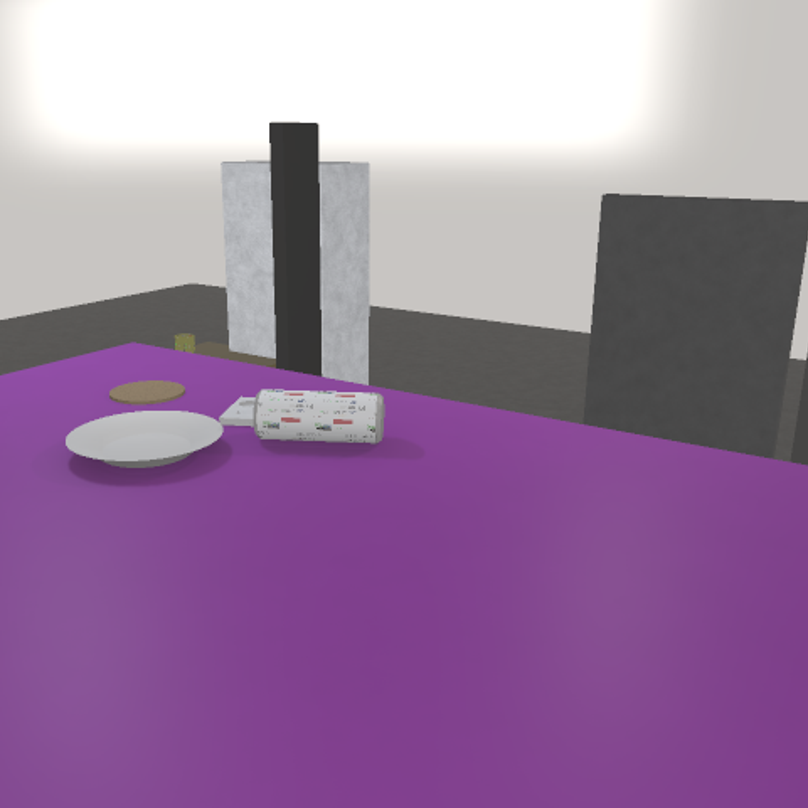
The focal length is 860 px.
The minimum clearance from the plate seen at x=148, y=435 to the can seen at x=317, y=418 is 0.03 m.
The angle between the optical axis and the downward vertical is 73 deg.
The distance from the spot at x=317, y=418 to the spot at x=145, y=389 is 0.31 m.
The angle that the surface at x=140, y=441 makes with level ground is 1 deg.
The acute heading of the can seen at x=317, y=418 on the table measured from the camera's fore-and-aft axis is 87 deg.
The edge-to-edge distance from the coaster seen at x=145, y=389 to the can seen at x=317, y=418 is 0.17 m.
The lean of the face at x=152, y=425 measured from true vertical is 66 deg.
